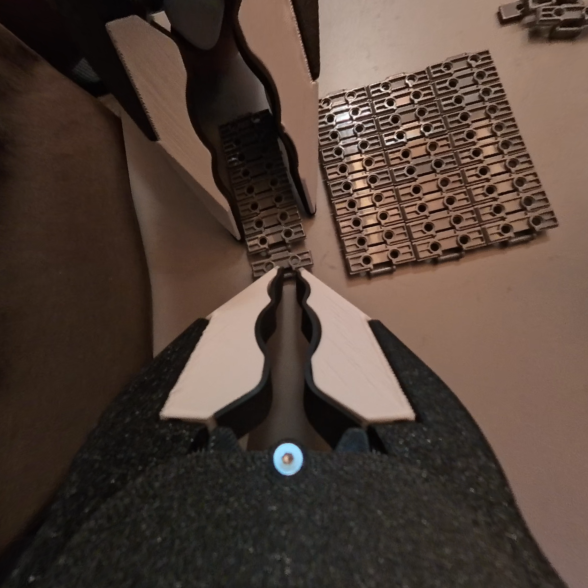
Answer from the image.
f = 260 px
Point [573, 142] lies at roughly 15.3 centimeters from the camera.
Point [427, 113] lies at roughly 16.0 centimeters from the camera.
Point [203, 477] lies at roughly 4.9 centimeters from the camera.
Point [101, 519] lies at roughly 4.4 centimeters from the camera.
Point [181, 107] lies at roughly 11.8 centimeters from the camera.
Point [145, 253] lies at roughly 17.9 centimeters from the camera.
